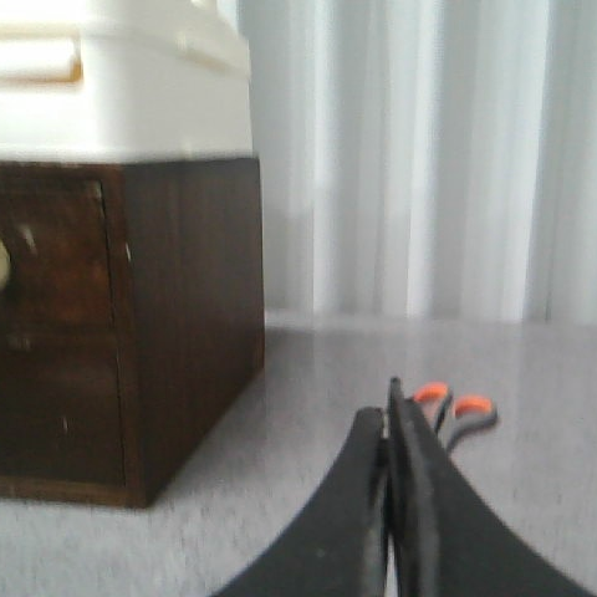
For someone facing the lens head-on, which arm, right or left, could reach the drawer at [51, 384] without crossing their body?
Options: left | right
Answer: right
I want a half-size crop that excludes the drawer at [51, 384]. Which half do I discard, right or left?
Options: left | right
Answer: left
